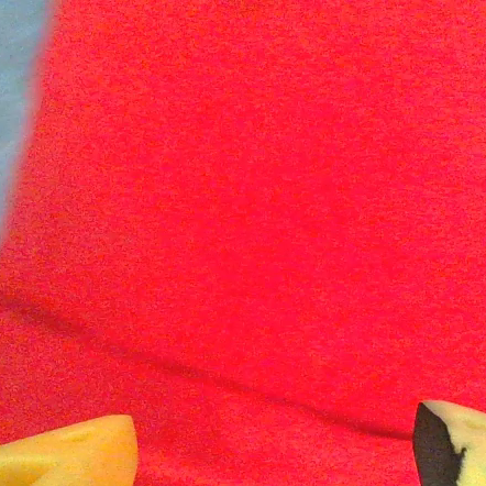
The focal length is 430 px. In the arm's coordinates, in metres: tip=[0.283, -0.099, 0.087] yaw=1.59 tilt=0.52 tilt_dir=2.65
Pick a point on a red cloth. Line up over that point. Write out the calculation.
Red cloth: at (299, 220)
Where the gripper would land: (225, 357)
Gap right in the picture ≈ 0.030 m
Gap up in the picture ≈ 0.051 m
Picture right, in the arm's axes = (cos(yaw), sin(yaw)) = (cos(1.59), sin(1.59)) = (-0.019, 1.000)
Picture up, in the arm's axes = (-sin(yaw), cos(yaw)) = (-1.000, -0.019)
Move = gap right * picture right + gap up * picture up = 0.030 * (-0.019, 1.000) + 0.051 * (-1.000, -0.019) = (-0.052, 0.029) m
Goal = tip + move = (0.283, -0.099) + (-0.052, 0.029) = (0.231, -0.070) m
Length of the move = sqrt((-0.052)^2 + 0.029^2) = 0.060 m
Lined up already (within 0.02 m)? 0.060 >= 0.02, so no
